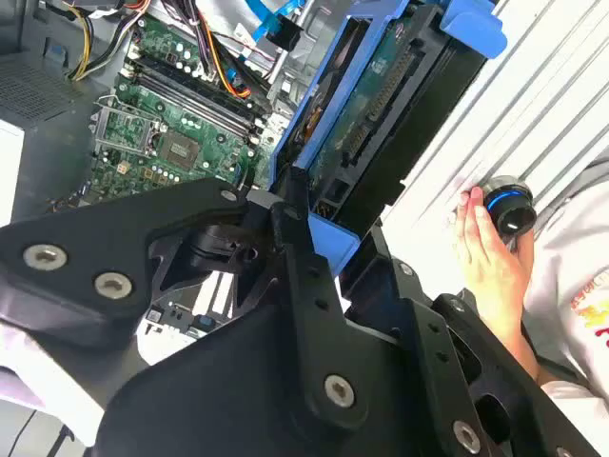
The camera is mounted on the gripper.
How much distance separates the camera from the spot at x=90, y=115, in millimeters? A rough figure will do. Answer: 407 mm.
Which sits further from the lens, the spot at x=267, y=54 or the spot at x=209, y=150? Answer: The spot at x=209, y=150.
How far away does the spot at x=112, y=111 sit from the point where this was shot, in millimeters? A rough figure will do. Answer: 426 mm.
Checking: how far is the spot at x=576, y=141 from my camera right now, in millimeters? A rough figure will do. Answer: 452 mm.
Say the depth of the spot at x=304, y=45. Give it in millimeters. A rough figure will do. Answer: 367 mm.
